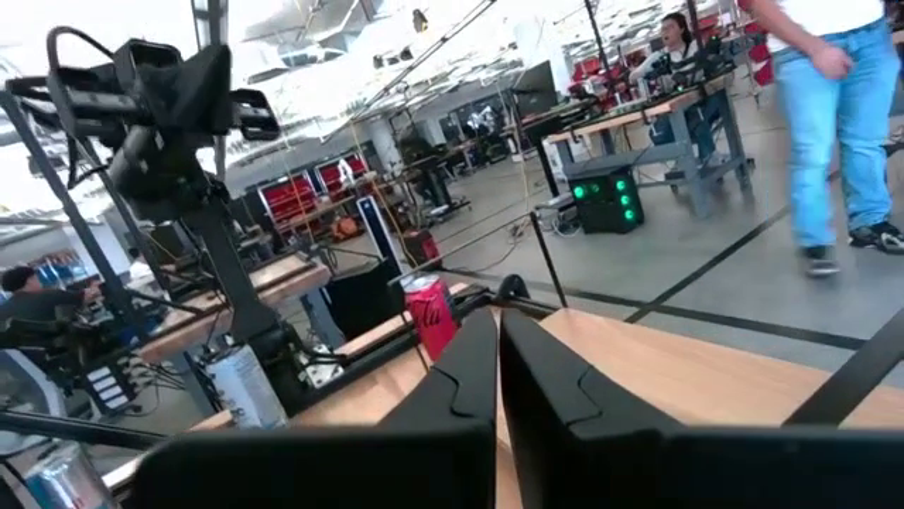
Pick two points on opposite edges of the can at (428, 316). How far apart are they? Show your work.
Actual size ≈ 5.7 cm
Opposite edges: (414, 323), (452, 307)
Size in the image = √((452 - 414)² + (323 - 307)²) = 41 px
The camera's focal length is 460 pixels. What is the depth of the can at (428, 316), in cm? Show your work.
Depth = focal length × actual size / size in the image = 460 × 5.7 / 41 = 64.0 cm
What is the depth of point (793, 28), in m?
1.72
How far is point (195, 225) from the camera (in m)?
0.60
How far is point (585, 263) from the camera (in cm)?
333.2
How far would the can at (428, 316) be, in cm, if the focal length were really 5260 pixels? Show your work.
Depth = focal length × actual size / size in the image = 5260 × 5.7 / 41 = 731.3 cm
